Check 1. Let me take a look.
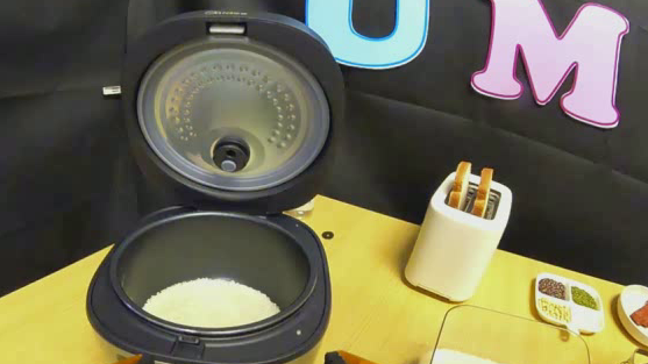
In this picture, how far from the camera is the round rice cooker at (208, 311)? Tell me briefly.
38.7 cm, roughly.
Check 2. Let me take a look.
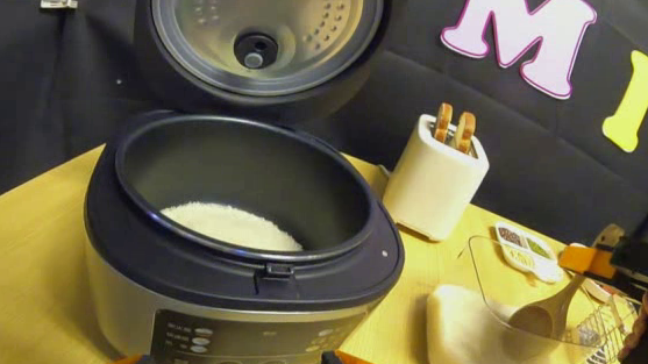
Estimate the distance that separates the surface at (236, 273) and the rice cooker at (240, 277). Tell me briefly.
That's roughly 0.3 cm.
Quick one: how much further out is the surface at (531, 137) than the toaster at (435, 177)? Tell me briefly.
Estimated 24.5 cm.
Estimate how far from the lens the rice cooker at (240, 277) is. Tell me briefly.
That's 18.7 cm.
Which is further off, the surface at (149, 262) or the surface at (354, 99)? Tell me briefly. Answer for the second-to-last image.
The surface at (354, 99) is further away.
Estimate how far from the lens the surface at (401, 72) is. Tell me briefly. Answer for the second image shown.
Maybe 76.2 cm.
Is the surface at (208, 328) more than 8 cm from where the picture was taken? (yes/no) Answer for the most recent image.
yes
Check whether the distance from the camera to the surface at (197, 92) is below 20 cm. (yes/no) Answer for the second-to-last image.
no
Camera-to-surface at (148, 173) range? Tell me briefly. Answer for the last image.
It's about 29.0 cm away.
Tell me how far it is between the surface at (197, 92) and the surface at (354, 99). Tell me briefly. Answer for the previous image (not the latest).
approx 50.9 cm
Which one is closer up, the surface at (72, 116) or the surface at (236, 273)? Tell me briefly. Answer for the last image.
The surface at (236, 273) is the nearer one.
